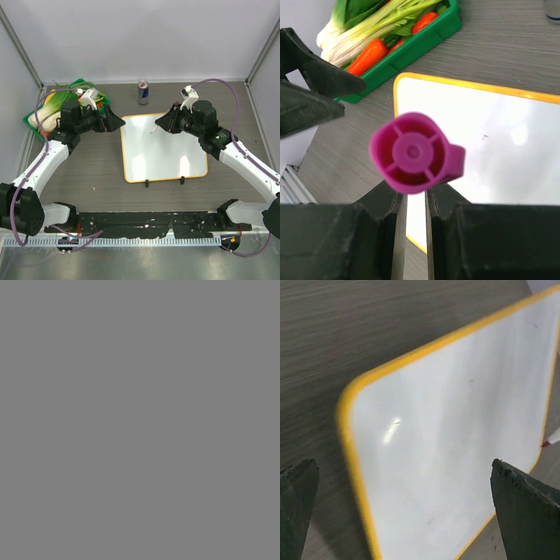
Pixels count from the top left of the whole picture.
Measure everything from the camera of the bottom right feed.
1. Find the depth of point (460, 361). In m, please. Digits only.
0.253
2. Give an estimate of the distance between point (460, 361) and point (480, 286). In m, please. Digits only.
0.409
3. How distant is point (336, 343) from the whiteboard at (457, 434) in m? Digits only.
0.195
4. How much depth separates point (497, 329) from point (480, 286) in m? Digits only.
0.314
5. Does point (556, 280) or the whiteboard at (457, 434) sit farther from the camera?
point (556, 280)
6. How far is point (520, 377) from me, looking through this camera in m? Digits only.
0.362
